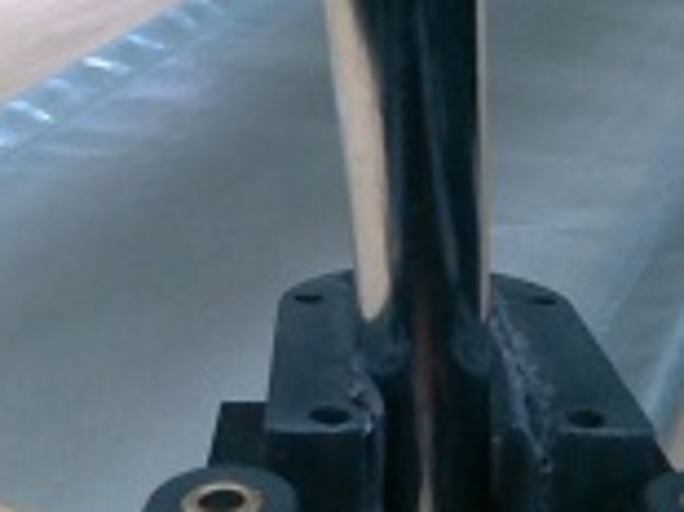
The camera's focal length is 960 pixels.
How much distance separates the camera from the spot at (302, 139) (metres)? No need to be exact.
~0.34 m

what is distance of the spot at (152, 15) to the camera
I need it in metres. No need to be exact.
~0.48 m

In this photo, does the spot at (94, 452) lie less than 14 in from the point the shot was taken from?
Yep

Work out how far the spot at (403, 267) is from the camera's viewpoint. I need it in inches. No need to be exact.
~3 in

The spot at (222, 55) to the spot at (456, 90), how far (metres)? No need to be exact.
~0.36 m

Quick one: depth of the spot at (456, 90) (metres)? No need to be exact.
~0.08 m

